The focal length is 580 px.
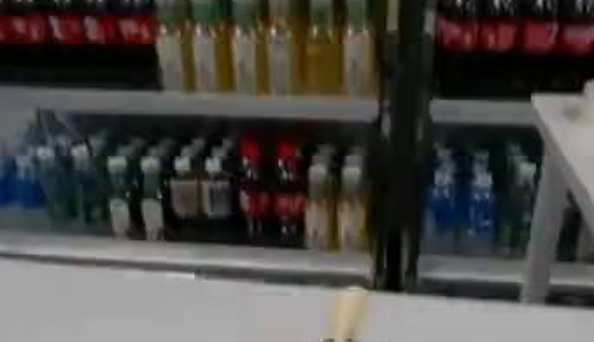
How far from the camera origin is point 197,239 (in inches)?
50.10

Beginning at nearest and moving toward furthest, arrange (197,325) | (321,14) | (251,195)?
(197,325) < (321,14) < (251,195)

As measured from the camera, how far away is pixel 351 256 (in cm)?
121.1

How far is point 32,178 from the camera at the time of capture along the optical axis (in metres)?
1.288

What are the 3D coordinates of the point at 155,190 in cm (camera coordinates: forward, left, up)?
(125.9, 30.1, -4.3)

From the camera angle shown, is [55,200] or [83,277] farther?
[55,200]

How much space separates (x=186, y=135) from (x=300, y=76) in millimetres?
397

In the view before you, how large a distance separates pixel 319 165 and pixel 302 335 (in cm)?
86.5

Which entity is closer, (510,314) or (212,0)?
(510,314)

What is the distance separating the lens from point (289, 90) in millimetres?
1147

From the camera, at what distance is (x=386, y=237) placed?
1.134 metres

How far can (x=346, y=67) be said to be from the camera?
1.114m

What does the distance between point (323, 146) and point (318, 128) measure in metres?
0.066

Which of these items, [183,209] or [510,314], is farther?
[183,209]

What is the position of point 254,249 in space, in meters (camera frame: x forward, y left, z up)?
(1.227, 0.088, -0.168)

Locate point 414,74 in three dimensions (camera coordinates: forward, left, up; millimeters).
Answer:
(995, -199, 161)

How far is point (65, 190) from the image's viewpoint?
1.284m

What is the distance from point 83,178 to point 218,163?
29.6 centimetres

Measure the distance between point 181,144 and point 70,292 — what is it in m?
0.975

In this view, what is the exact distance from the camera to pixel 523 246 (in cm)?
115.7

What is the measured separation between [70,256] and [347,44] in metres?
0.720

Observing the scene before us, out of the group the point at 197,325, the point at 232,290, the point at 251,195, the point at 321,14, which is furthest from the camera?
the point at 251,195

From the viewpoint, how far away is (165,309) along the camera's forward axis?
386 millimetres
